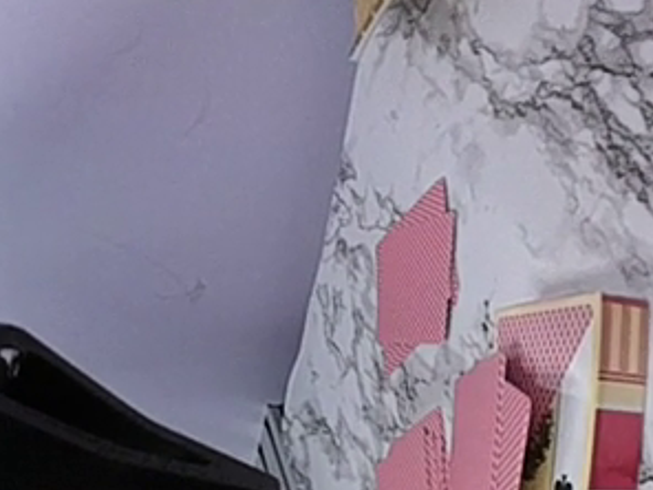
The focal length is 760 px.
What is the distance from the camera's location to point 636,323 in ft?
0.733

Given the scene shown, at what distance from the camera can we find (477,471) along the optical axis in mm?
275

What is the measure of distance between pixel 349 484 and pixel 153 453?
32.7 cm

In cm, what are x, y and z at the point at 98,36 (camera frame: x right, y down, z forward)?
(-15.7, -15.2, 51.3)

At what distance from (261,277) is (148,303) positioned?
0.094 meters

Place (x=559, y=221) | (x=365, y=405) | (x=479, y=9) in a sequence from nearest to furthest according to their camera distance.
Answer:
(x=559, y=221) → (x=479, y=9) → (x=365, y=405)

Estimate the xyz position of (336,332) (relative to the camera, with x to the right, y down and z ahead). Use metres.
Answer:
(0.007, 0.058, 0.512)

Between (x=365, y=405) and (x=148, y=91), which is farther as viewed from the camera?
(x=148, y=91)

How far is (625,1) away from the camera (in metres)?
0.250

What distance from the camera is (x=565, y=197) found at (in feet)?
0.917

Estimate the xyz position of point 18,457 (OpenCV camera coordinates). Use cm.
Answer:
(-5.1, 3.5, 11.6)

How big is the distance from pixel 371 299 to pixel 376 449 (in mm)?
92

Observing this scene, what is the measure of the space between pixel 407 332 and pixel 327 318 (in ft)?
0.460

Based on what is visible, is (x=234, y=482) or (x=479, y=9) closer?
(x=234, y=482)

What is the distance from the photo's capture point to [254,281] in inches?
24.28

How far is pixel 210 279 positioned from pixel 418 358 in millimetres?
263

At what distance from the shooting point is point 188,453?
0.479 feet

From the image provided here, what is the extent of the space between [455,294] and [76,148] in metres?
0.318

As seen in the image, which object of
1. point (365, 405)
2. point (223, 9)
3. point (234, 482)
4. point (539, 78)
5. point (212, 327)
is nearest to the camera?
point (234, 482)

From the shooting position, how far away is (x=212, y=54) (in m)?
0.539

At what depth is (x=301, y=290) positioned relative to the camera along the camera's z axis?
629mm

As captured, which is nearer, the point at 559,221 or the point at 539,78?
the point at 559,221

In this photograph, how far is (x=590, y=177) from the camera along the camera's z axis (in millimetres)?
265
